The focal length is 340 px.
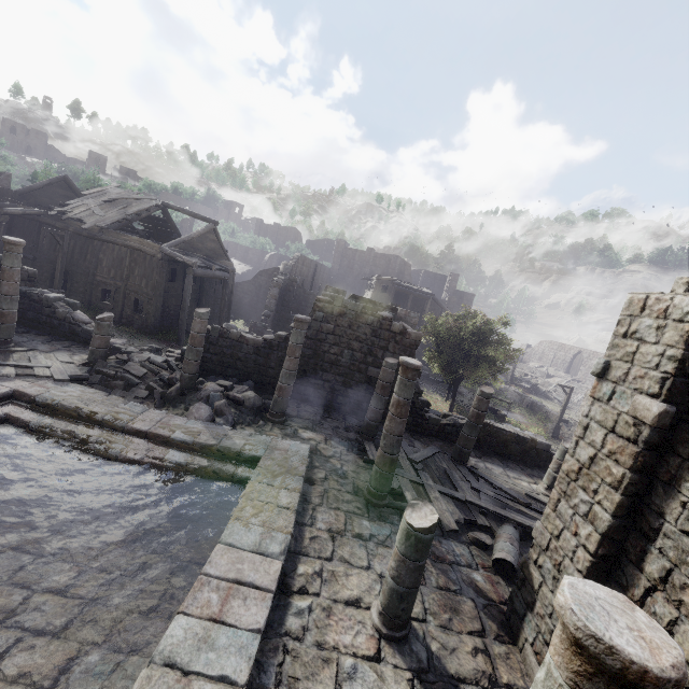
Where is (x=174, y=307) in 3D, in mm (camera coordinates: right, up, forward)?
(-11882, 2603, 24141)

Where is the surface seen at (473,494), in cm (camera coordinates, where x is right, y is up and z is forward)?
(404, -472, 1082)

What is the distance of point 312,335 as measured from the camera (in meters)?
14.8

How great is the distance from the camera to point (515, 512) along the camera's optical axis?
33.8 ft

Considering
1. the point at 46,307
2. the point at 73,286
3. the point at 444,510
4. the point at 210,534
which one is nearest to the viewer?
the point at 210,534

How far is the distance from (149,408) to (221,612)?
25.9 ft

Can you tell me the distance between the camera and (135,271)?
22.3 m

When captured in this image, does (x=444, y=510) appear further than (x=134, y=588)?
Yes

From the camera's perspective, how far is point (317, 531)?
7.64m

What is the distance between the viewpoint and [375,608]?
6.04 m

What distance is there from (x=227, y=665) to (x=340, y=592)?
2404 millimetres

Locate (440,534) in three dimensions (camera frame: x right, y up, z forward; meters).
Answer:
(2.46, -4.85, 8.80)

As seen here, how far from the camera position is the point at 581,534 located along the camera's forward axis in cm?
539

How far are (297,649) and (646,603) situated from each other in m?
4.85

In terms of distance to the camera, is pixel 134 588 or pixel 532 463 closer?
pixel 134 588

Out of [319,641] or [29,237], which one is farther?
[29,237]

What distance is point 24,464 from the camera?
7.70 metres

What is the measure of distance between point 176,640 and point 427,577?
4915 mm

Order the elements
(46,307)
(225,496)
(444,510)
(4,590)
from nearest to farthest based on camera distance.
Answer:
(4,590), (225,496), (444,510), (46,307)

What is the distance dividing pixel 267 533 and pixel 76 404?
6.87m

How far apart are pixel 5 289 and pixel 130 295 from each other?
1060 centimetres

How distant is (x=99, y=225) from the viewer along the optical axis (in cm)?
2258

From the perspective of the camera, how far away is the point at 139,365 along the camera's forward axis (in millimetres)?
12922
